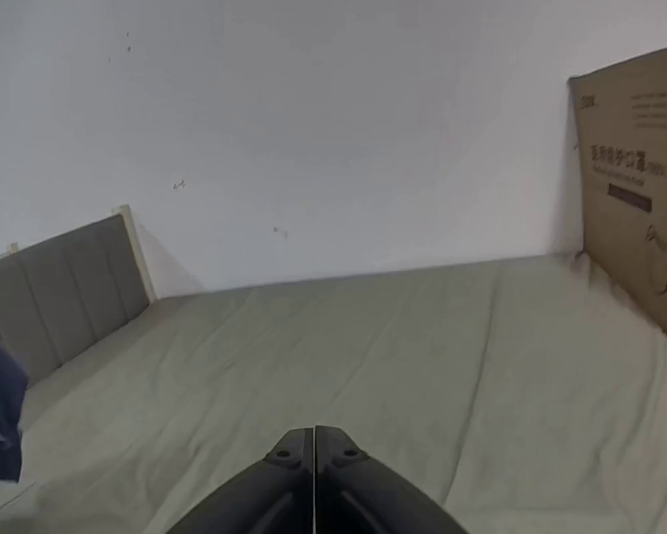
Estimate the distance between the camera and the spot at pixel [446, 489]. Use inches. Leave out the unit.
15.0
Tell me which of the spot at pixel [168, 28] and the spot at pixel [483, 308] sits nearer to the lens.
spot at pixel [483, 308]
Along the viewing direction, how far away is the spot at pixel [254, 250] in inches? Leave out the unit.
49.2
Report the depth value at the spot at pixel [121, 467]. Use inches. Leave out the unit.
19.1
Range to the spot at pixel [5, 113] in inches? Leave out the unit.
51.6
